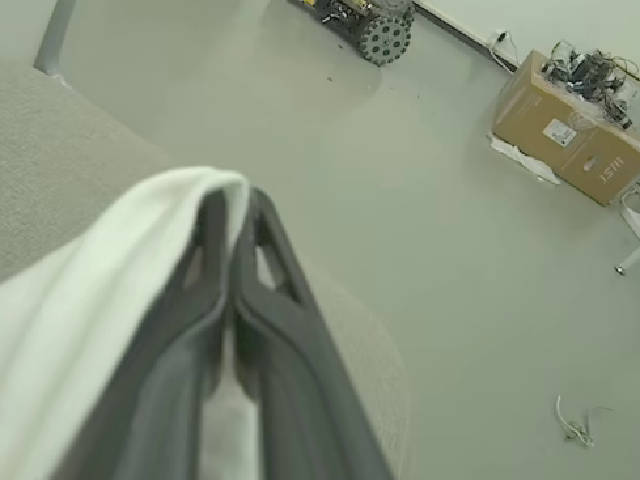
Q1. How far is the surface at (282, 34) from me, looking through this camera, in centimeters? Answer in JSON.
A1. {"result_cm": 227.2}

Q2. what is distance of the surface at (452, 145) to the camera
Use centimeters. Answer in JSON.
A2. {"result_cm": 229.3}

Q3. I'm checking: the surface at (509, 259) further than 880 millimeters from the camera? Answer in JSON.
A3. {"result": true}

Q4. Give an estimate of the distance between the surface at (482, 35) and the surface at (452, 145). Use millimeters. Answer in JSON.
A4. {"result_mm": 1584}

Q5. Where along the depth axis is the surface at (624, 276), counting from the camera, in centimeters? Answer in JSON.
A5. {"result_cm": 222.1}

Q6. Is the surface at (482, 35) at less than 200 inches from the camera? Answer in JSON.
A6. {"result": true}

